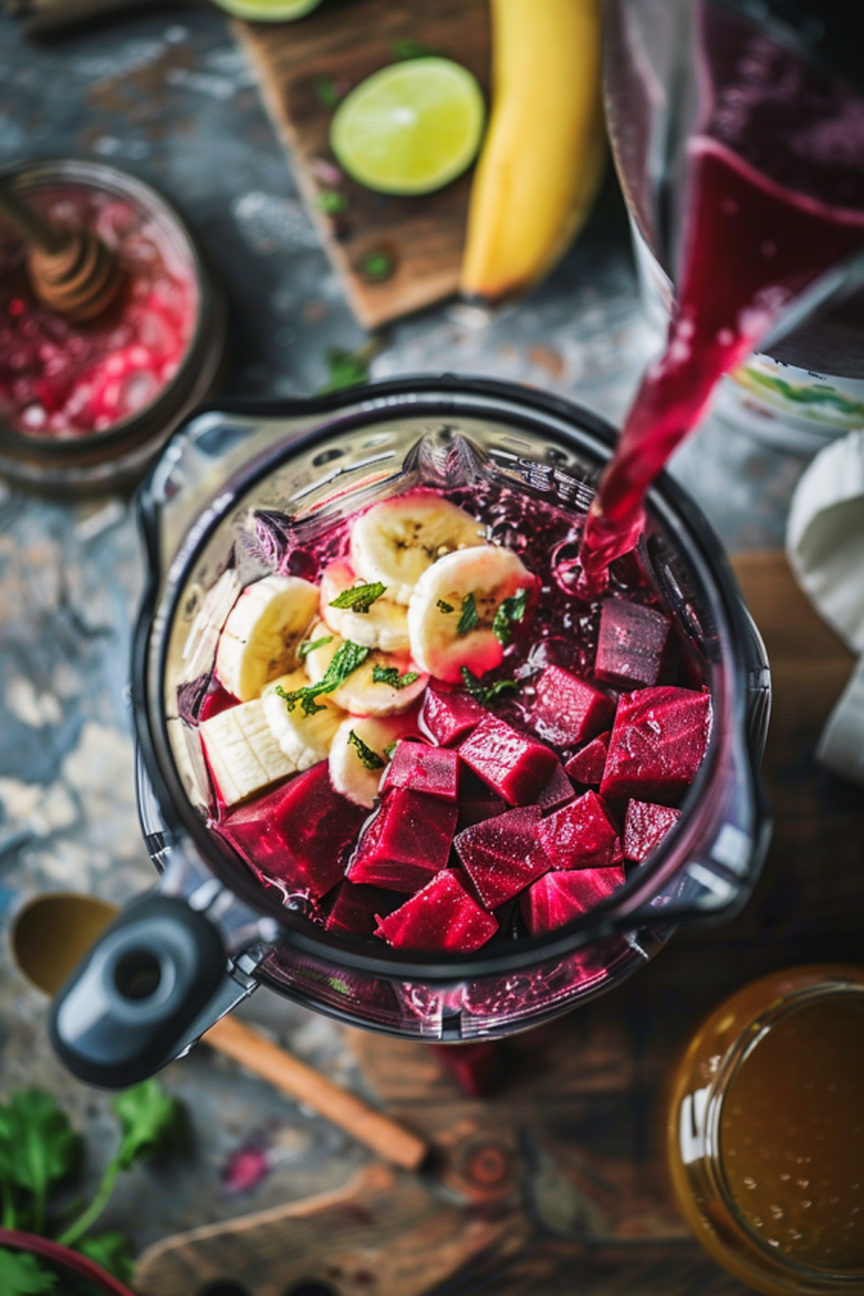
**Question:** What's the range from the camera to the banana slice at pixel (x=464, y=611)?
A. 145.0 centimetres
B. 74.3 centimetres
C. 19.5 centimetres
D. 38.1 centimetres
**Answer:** D

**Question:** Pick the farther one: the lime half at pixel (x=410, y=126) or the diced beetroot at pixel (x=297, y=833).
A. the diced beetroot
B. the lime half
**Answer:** B

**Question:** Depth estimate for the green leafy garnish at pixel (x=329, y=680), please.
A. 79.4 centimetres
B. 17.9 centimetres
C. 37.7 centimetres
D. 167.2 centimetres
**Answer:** C

